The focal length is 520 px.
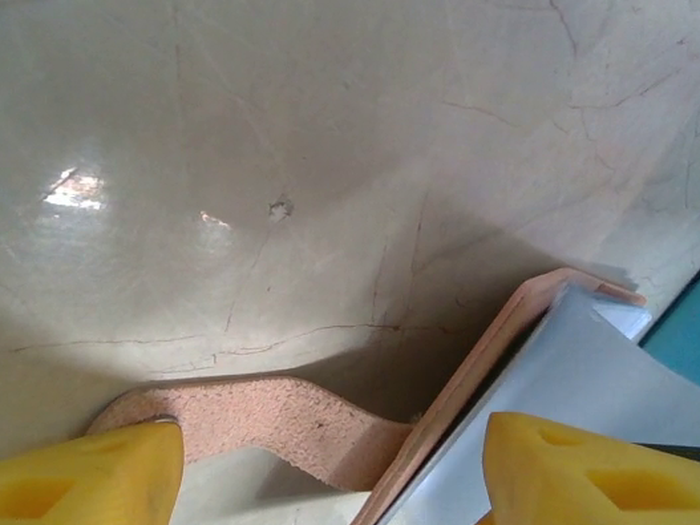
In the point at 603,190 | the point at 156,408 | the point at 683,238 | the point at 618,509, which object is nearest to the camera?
the point at 618,509

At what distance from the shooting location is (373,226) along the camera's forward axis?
9.4 centimetres

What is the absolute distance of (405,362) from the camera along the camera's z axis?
0.451 feet

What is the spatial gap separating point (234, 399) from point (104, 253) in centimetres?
4.6

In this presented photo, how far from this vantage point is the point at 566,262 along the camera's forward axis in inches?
6.27

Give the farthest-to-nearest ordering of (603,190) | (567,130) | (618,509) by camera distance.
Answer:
(603,190)
(567,130)
(618,509)

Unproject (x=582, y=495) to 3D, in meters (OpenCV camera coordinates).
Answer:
(0.028, 0.028, 0.065)

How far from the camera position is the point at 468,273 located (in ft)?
0.414

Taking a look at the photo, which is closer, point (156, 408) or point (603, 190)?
point (156, 408)

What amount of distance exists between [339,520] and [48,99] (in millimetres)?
180

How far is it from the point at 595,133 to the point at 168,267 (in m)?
0.099

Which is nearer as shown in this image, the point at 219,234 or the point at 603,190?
the point at 219,234

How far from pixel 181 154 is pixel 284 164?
0.016 meters

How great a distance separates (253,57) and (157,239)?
0.088 ft

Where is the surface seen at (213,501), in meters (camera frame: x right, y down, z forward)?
(-0.033, 0.057, 0.125)

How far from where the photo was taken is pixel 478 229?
116 millimetres

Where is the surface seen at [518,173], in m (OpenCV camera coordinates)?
(0.035, -0.019, 0.111)

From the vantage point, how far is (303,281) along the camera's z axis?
3.63 inches

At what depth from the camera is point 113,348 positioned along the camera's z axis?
0.076m

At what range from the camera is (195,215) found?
2.76 inches

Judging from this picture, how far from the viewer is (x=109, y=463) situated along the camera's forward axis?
0.071m

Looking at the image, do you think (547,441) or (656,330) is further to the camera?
(656,330)

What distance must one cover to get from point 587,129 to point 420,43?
0.198ft
